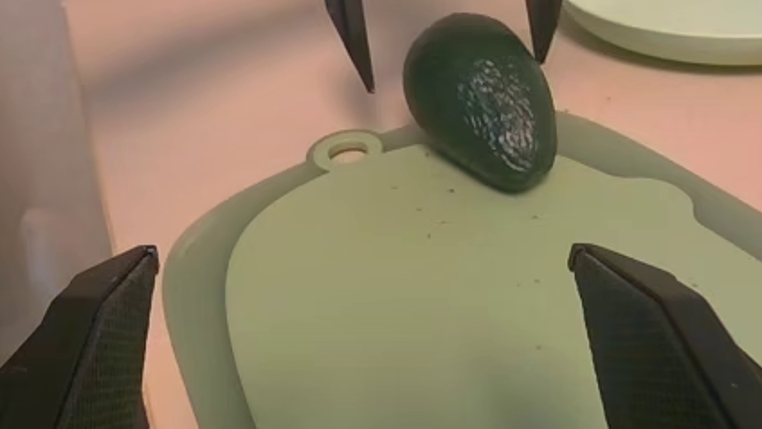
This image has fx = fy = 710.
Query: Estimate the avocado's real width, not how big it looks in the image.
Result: roughly 5.8 centimetres
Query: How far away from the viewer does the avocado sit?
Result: It's roughly 30.9 centimetres from the lens.
